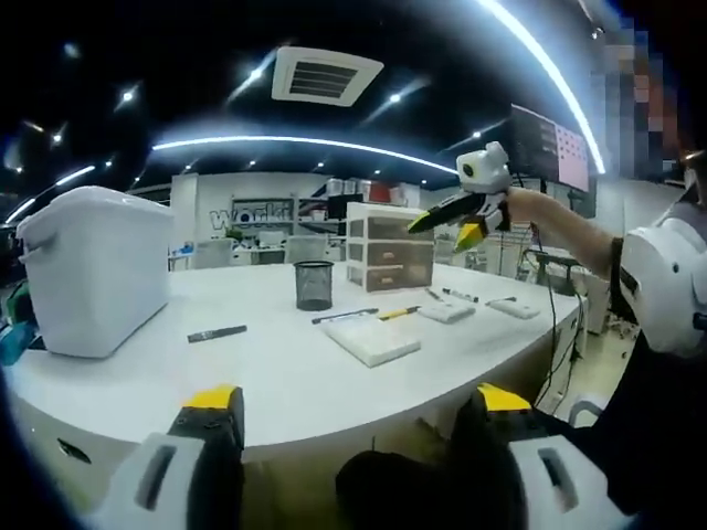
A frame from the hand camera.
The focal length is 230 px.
What's the camera's distance to pixel column 461, row 114? Use a full sentence.
The camera is separated from pixel column 461, row 114 by 2.49 m.
Along the optical axis, what's the offset from pixel column 256, row 384 to pixel column 219, row 209? Use a full sentence.
Measured from the camera, pixel column 219, row 209 sits behind pixel column 256, row 384 by 4.33 m.
Checking: how far is pixel column 540, row 326 from my camera right now? Use a full sentence.
Pixel column 540, row 326 is at a depth of 0.37 m.
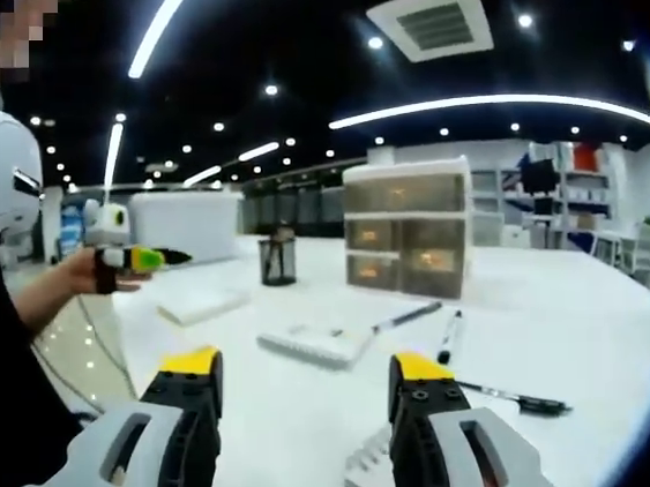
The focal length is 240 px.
What's the camera's distance to pixel column 502, row 301? Use a full sentence.
The camera is separated from pixel column 502, row 301 by 0.33 m.
Along the optical axis, what's the offset from pixel column 178, row 118 to pixel column 325, row 205? Use a full sentence.
Measured from the camera, pixel column 325, row 205 sits behind pixel column 178, row 118 by 2.19 m.
Checking: how far is pixel column 430, row 262 from my camera right now? Use a full sentence.
Pixel column 430, row 262 is at a depth of 0.37 m.
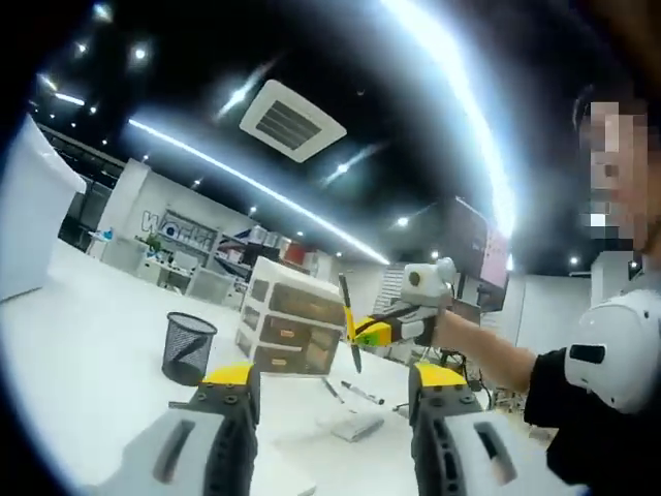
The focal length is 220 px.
What's the camera's distance to pixel column 223, row 262? Use a full sentence.
The camera is separated from pixel column 223, row 262 by 4.64 m.
Along the optical axis, what's the offset from pixel column 325, row 174 to pixel column 347, row 247? Use a full sentence.
Measured from the camera, pixel column 347, row 247 sits behind pixel column 325, row 174 by 2.89 m.
Checking: how far is pixel column 358, row 194 from my camera right now? Use a full sentence.
Pixel column 358, row 194 is at a depth of 3.45 m.
